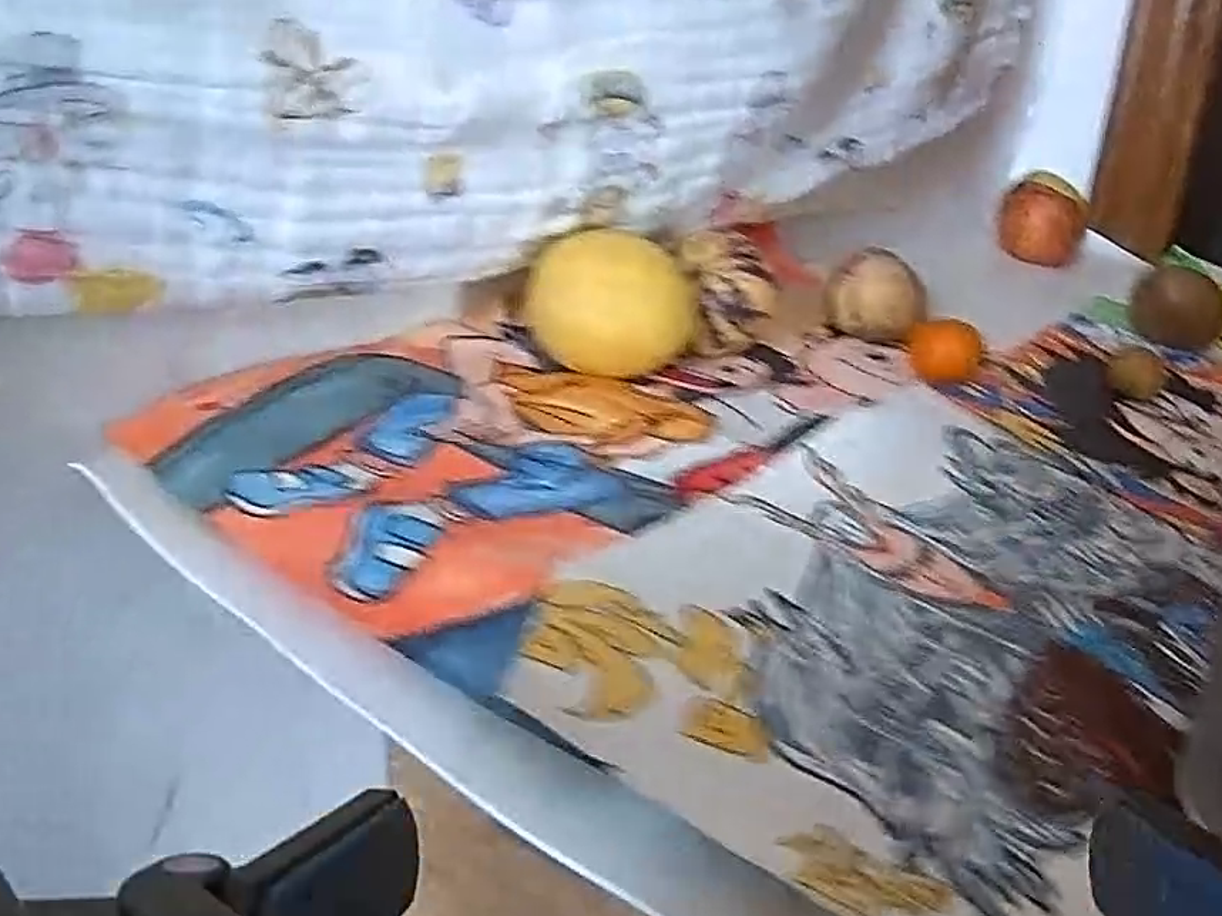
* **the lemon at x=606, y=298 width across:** 2.5 inches
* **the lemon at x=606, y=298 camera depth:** 14.4 inches
